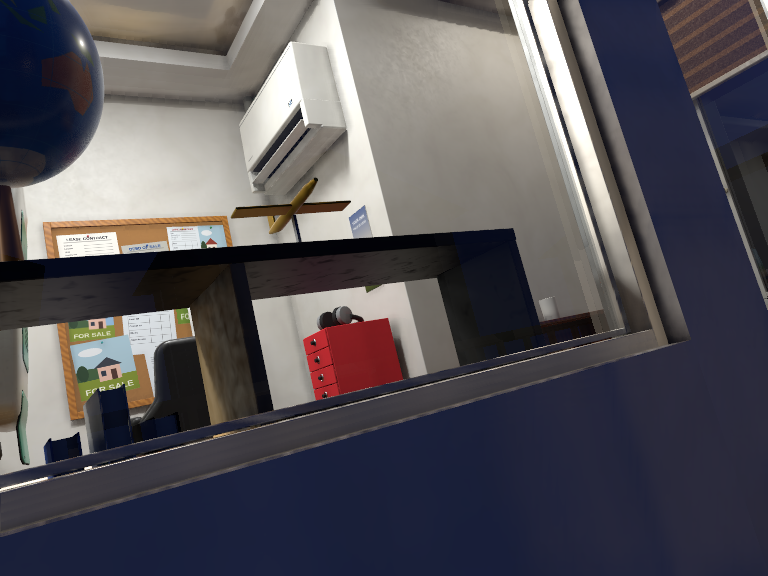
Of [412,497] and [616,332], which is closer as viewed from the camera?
[412,497]

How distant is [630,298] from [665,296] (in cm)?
4.8

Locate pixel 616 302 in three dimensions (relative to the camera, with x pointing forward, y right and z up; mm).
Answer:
(893, 358, -22)

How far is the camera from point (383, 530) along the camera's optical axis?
0.516 metres

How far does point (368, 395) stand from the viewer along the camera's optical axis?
2.048ft

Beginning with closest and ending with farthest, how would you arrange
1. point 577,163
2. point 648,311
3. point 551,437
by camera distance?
point 551,437
point 648,311
point 577,163

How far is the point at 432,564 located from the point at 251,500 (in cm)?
18.5

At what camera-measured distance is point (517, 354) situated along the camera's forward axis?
753 mm

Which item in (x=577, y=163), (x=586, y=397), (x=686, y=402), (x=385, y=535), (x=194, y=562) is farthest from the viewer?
(x=577, y=163)

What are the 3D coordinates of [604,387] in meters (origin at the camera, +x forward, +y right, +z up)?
(0.718, 0.273, -0.123)

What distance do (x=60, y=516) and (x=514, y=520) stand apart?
16.26 inches

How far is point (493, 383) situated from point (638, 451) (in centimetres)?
21.4

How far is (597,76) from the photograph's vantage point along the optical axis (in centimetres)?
92.4

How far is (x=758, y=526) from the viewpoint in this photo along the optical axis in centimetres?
80.3

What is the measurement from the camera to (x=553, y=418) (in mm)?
659

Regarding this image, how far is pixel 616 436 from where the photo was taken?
705mm

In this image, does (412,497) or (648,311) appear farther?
(648,311)

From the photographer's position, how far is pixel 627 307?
2.924 ft

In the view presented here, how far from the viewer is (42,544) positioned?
0.388 metres

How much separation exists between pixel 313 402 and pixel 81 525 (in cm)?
23.8

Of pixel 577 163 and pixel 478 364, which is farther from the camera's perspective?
pixel 577 163

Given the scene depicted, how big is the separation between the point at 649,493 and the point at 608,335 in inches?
9.27

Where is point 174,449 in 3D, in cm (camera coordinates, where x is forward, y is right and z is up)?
(47.8, -17.3, -13.3)
